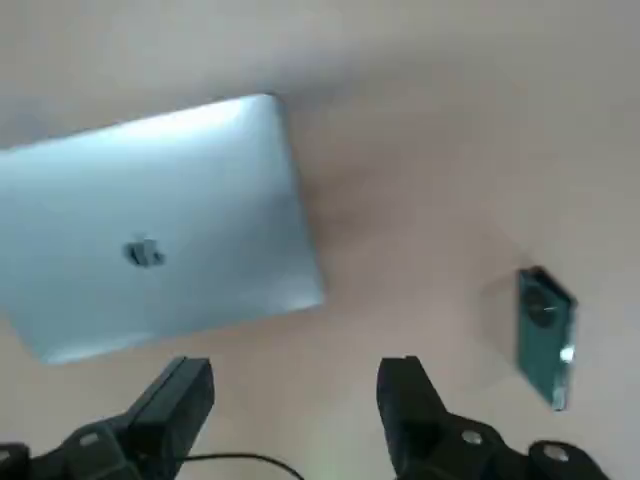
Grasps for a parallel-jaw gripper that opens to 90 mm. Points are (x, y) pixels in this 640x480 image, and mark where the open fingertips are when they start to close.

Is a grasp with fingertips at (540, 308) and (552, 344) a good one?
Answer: No

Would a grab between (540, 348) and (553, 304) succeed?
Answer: No

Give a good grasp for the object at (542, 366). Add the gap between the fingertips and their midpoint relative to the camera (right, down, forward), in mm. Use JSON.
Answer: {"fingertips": [[517, 369], [572, 350]], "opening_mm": 65, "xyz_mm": [257, 134, 444]}

